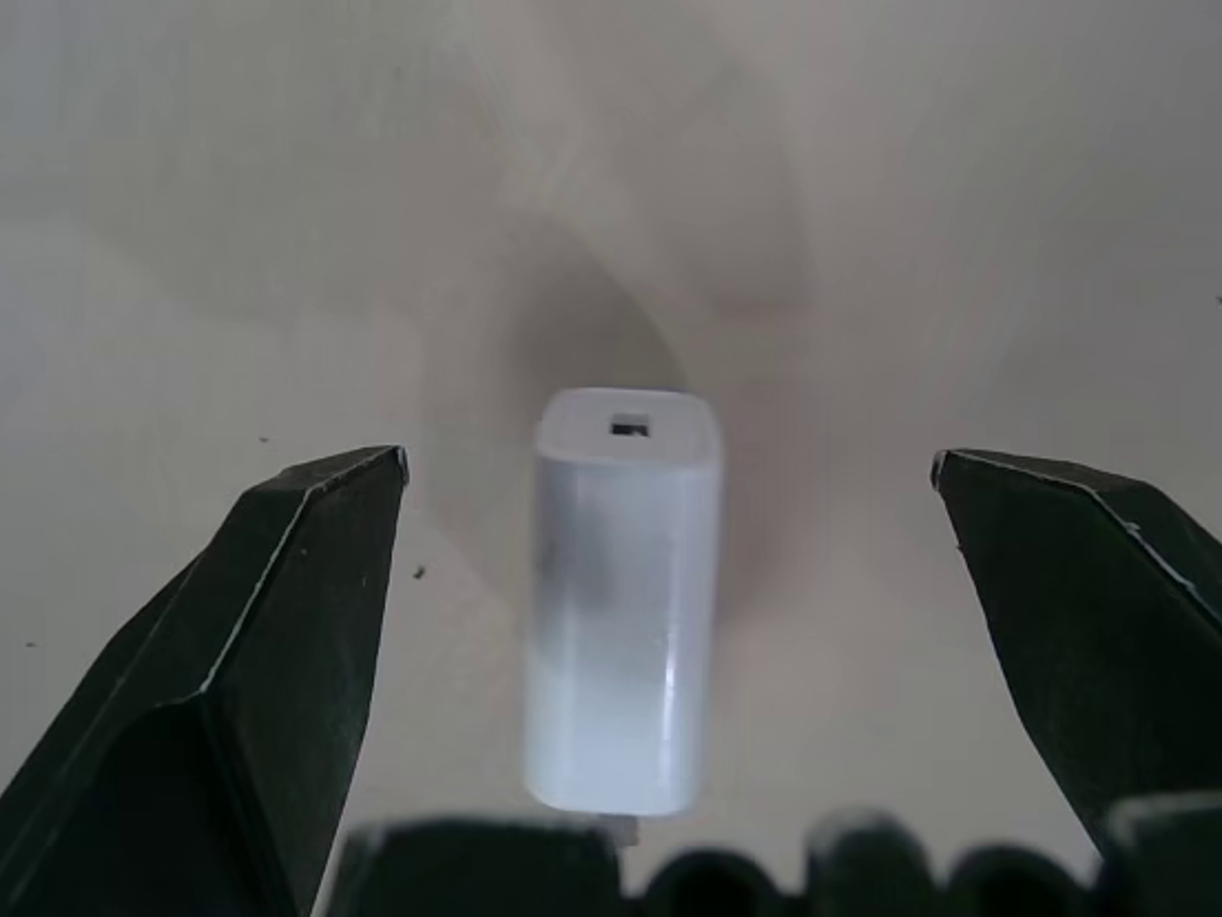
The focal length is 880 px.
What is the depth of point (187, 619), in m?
0.064
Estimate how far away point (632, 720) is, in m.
0.105
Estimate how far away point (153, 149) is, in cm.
13.4
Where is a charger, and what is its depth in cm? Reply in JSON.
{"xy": [625, 619], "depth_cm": 10.3}
